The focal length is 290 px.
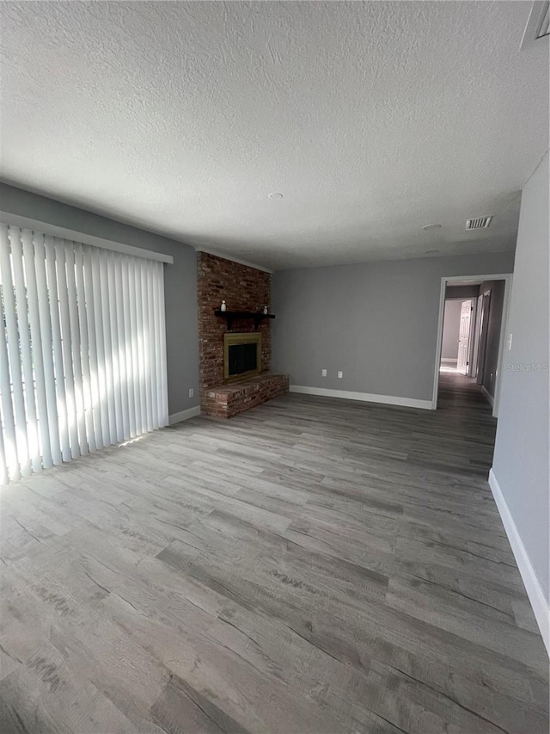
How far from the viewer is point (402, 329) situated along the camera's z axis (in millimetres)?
5109

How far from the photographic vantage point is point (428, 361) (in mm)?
4941

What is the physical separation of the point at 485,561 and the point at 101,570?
223cm

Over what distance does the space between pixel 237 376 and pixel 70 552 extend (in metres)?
3.72

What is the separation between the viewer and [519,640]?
4.18 feet

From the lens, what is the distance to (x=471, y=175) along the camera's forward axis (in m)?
2.15

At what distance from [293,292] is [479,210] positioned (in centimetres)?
352

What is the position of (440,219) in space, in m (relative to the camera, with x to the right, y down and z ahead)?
(1.77, -1.57, 3.08)

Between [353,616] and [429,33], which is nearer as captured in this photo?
[429,33]

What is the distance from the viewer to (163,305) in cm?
383

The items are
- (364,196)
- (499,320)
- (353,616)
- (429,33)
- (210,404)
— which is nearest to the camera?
(429,33)

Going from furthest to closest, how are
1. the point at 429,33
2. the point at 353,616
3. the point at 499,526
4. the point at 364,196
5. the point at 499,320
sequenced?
the point at 499,320, the point at 364,196, the point at 499,526, the point at 353,616, the point at 429,33

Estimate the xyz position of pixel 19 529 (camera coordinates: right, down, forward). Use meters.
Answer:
(-1.75, 1.11, 1.97)

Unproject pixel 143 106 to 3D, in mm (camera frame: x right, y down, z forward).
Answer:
(-682, -1356, 1499)

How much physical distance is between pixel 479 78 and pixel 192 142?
5.03 feet

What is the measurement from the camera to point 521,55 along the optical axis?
1193mm

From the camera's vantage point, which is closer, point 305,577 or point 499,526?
point 305,577

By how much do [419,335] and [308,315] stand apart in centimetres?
209

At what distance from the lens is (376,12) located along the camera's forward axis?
104 centimetres

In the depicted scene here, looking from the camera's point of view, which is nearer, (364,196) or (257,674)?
(257,674)

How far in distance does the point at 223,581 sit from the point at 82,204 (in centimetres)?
337

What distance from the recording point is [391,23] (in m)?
1.07

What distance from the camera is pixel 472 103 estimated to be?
1.45 meters
